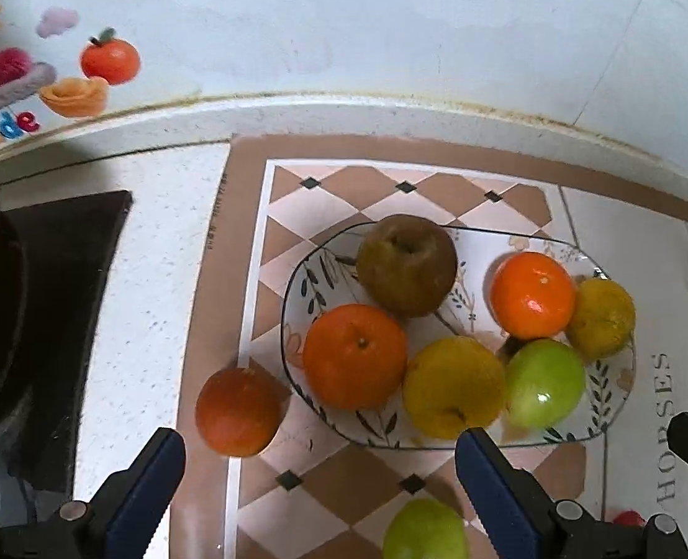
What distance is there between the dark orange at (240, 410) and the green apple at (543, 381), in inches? Roughly 7 inches.
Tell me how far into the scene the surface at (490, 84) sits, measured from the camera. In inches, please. Estimated at 12 inches.
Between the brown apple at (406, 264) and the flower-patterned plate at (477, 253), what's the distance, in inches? Close to 4 inches.
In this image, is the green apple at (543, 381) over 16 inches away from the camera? No.
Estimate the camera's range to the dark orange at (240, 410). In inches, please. Depth: 8 inches.
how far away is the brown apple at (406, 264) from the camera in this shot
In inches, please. Its depth is about 9 inches.
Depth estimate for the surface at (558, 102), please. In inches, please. Roughly 12 inches.
